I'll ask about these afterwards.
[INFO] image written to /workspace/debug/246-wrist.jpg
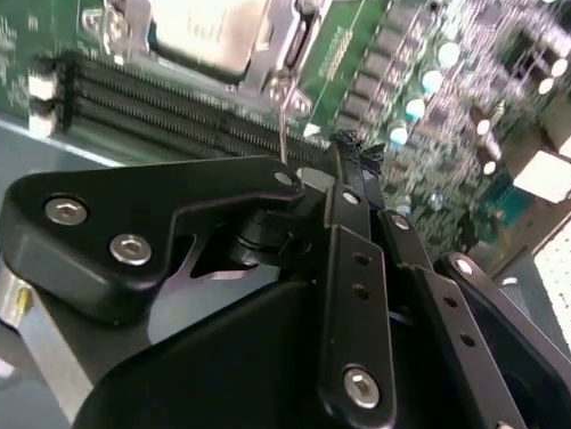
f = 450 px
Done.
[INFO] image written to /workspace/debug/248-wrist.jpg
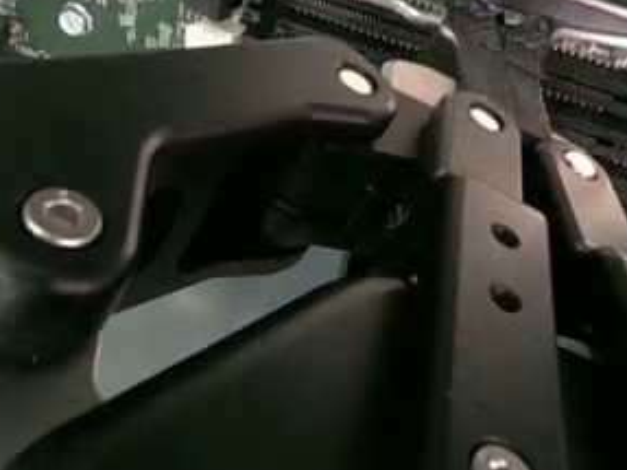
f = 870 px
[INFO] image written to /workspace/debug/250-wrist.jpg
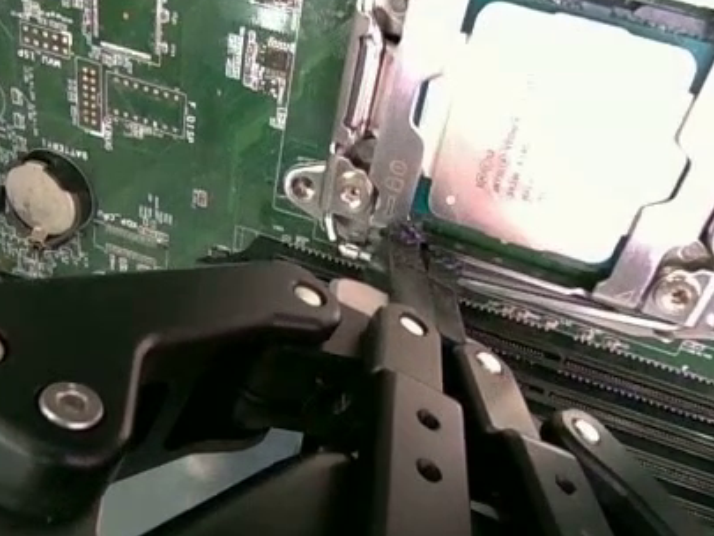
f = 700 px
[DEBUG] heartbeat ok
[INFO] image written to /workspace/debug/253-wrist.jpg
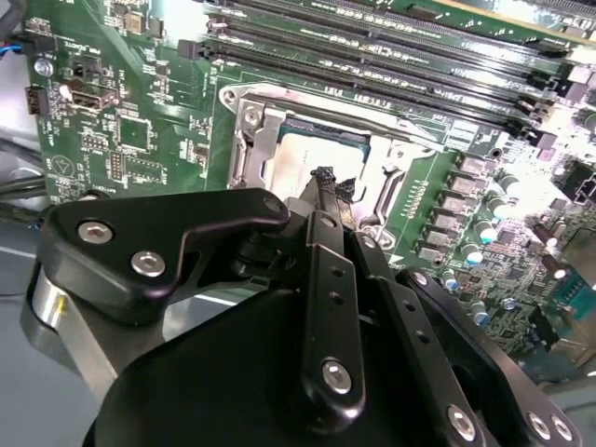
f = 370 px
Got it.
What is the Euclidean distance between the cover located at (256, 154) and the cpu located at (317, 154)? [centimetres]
3 centimeters
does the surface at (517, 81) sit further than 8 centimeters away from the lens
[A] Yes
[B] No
A
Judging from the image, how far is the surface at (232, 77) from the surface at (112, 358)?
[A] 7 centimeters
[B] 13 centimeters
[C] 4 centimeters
B
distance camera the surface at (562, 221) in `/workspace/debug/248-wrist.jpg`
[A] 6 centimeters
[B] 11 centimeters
B
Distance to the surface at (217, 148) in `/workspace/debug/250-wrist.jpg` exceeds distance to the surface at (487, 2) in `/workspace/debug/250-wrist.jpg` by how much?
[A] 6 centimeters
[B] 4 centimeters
B
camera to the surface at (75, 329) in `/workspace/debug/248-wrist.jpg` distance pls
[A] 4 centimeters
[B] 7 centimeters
B
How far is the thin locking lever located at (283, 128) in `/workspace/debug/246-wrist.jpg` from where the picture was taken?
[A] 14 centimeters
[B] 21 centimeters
B
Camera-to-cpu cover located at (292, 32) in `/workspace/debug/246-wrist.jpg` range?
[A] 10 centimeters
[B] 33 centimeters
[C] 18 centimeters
C
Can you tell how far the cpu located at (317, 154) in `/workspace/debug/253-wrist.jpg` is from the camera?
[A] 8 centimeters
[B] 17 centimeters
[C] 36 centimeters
B
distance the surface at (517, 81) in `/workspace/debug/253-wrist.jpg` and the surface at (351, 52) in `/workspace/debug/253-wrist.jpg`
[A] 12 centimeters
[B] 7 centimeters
B
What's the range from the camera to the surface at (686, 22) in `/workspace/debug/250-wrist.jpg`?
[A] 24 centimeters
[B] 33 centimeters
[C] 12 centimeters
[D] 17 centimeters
C
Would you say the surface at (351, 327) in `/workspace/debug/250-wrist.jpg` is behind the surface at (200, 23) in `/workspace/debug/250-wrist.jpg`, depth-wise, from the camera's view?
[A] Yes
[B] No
B
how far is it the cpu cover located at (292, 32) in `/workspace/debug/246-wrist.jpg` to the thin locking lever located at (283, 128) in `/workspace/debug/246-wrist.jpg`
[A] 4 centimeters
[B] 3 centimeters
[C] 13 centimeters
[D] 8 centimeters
A
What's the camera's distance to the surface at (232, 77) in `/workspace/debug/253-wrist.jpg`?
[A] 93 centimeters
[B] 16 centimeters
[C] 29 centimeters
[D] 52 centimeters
B
